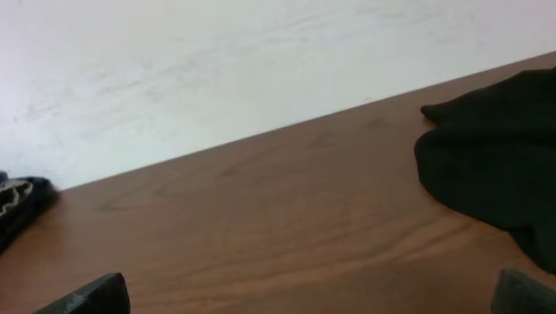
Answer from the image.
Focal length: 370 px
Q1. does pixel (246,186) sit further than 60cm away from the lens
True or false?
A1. False

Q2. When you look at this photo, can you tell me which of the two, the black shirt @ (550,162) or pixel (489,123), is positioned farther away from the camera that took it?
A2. Pixel (489,123)

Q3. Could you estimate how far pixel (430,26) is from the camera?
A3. 53.1cm

